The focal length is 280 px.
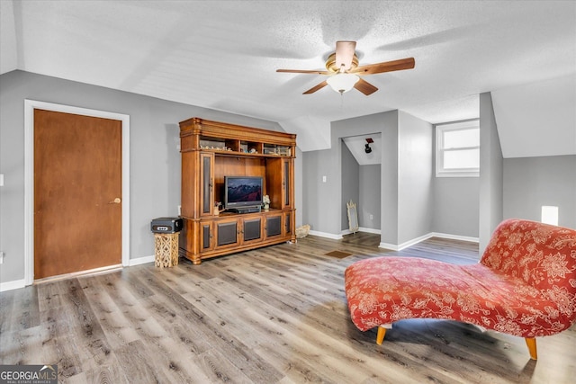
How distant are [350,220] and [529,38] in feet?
14.9

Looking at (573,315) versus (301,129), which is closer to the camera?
(573,315)

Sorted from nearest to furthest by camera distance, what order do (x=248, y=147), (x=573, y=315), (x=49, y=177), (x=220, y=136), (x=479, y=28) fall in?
1. (x=573, y=315)
2. (x=479, y=28)
3. (x=49, y=177)
4. (x=220, y=136)
5. (x=248, y=147)

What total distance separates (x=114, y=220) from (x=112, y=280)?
0.88 m

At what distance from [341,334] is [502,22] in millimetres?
2828

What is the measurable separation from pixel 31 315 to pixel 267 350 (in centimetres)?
226

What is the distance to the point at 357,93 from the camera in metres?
4.01

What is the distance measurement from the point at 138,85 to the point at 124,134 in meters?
0.73

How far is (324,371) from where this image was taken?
181 centimetres

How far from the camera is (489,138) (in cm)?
396

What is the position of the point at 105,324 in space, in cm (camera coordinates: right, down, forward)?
(-158, 114, 239)

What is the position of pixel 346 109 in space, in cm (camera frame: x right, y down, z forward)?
(103, -146, 489)

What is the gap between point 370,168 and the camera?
6609 mm

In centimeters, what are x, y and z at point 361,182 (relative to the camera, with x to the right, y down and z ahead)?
(180, -24, 680)

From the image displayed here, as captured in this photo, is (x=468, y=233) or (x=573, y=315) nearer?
(x=573, y=315)

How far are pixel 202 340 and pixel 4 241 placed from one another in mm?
2736

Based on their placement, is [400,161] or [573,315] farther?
[400,161]

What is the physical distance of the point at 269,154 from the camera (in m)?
5.12

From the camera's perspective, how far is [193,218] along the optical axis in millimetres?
4137

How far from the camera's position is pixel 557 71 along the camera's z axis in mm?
3199

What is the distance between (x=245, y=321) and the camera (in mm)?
2453

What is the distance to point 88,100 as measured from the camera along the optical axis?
3658 millimetres

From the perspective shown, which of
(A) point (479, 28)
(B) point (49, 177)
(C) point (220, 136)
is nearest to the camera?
(A) point (479, 28)
